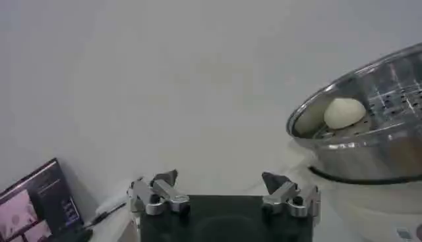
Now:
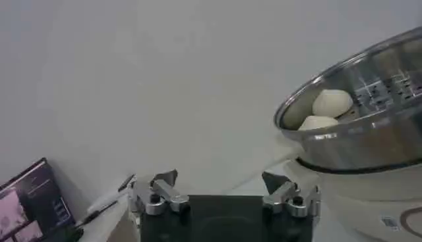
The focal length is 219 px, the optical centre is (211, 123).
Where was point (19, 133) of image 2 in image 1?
[20, 71]
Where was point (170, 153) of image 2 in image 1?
[165, 95]
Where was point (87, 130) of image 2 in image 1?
[85, 70]
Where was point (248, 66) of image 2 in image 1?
[244, 10]
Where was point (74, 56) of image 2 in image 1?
out of view
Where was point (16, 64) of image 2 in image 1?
out of view
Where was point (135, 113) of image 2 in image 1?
[131, 55]
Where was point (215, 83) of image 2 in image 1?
[209, 26]
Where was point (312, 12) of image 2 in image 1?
out of view
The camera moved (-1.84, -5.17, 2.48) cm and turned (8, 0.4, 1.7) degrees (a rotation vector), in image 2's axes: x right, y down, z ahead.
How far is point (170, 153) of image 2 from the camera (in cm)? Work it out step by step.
Match in image 1: (165, 95)
Lens distortion: small
Corrected for the turn = (165, 95) rotated by (-8, -0.4, -1.7) degrees = (163, 127)
Shift in y = 127 - 153 = -26 px
Pixels from centre = 127 - 123 = 4 px
Depth = (focal length * move down - pixels from centre * move ahead) / shift = (219 * (-5.17) - 4 * 2.48) / (-26) = (-1132.23 - 9.92) / (-26) = -1142.15 / (-26) = 43.9 cm
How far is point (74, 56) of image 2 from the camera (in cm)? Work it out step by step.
Match in image 1: out of view, so can't triangulate
Estimated depth: about 41.8 cm
